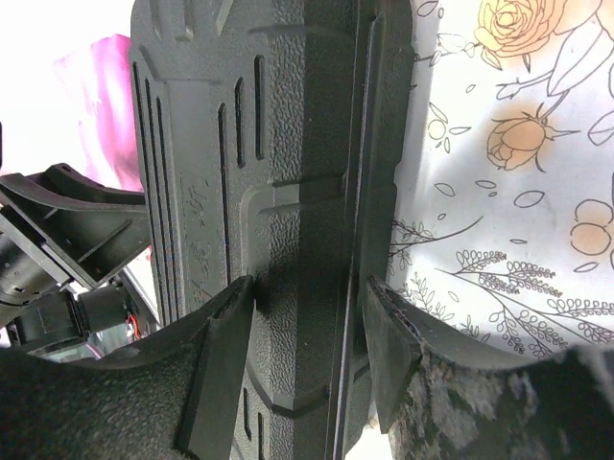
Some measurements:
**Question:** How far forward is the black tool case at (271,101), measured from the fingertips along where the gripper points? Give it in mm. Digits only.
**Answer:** 23

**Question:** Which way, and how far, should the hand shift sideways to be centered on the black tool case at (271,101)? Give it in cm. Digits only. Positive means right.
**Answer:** -1.1

